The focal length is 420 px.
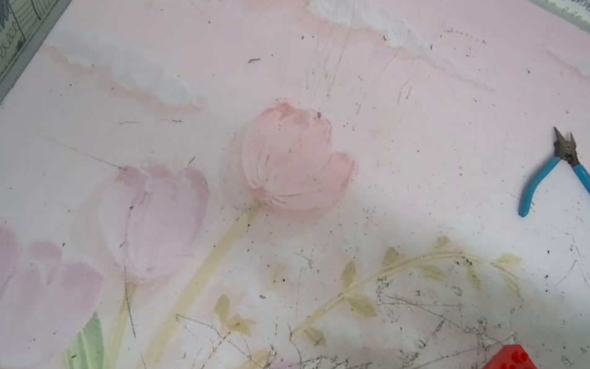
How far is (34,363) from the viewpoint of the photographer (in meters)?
0.29

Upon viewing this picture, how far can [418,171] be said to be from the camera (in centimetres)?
42.3

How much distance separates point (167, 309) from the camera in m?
0.32

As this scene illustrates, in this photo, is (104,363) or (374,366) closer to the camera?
(104,363)

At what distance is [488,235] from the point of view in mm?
414

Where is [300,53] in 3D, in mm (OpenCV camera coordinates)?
(6, -125, 442)

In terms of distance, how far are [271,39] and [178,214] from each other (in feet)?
0.65

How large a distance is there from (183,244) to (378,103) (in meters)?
0.24

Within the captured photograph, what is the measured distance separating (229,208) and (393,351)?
184 millimetres

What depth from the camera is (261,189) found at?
1.239 feet

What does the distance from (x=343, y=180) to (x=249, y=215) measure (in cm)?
9.7

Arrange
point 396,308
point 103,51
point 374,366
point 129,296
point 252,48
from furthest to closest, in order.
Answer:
point 252,48, point 103,51, point 396,308, point 374,366, point 129,296

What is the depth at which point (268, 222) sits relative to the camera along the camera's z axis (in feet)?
1.21

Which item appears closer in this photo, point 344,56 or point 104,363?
point 104,363

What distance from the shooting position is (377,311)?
0.36 meters

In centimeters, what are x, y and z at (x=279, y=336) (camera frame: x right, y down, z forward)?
(-1.3, 11.7, 33.4)

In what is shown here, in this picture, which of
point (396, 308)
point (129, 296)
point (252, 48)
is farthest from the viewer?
point (252, 48)

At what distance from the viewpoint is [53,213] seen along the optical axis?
330 mm

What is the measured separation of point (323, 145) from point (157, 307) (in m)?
0.20

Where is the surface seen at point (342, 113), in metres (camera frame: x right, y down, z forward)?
(0.047, -0.065, 0.427)

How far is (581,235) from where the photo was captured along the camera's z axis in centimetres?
44.1

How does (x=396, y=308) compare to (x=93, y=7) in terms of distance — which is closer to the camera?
(x=396, y=308)

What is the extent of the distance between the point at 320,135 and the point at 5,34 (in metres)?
0.30
